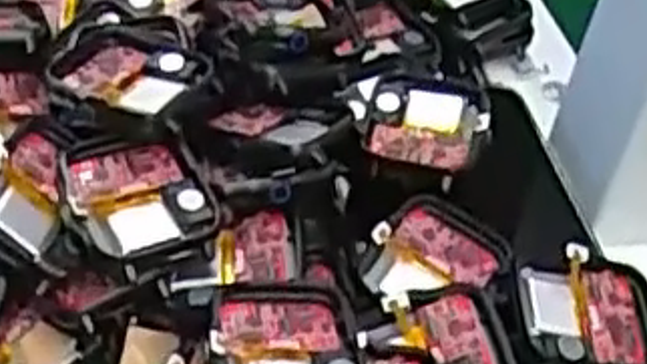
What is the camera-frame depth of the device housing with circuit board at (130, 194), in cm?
33.5
